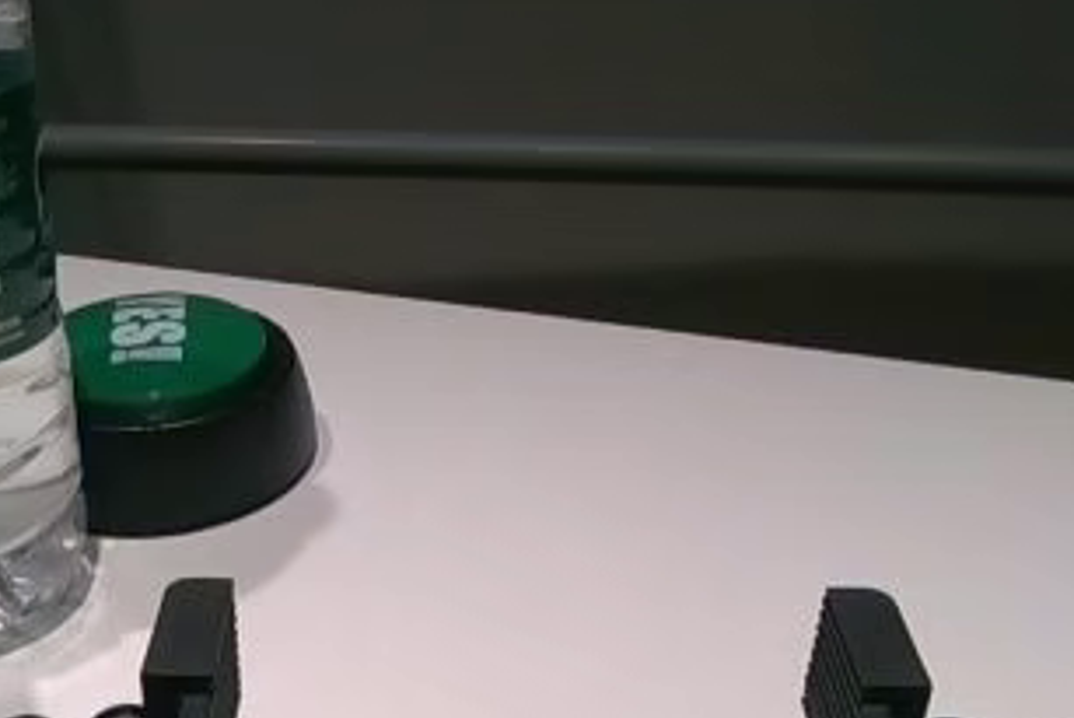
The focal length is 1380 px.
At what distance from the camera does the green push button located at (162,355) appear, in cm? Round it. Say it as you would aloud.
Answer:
Thirty-six centimetres.
